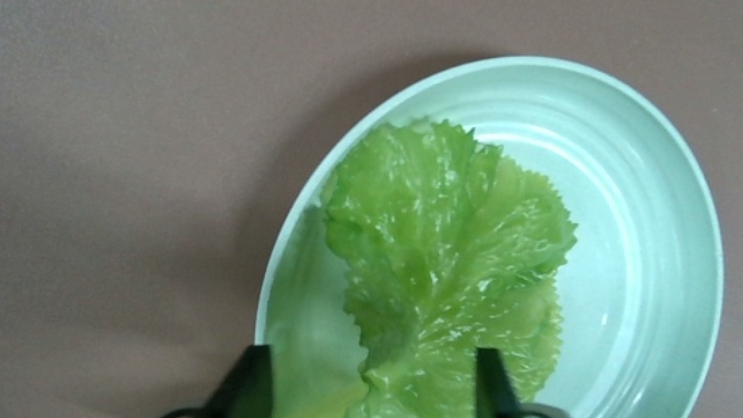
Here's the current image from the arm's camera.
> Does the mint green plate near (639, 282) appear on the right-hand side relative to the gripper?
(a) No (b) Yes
b
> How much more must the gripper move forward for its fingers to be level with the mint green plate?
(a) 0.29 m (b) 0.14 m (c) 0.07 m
c
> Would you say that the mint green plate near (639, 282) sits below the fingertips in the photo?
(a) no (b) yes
a
